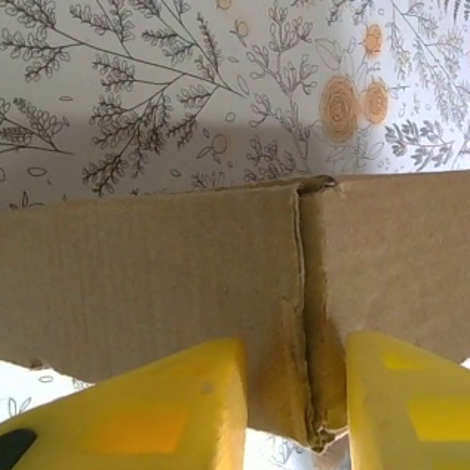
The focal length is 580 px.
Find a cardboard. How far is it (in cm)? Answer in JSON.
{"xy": [91, 291], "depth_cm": 12.8}
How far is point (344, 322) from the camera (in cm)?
9.4
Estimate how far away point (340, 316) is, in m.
0.093
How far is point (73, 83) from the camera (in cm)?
20.5
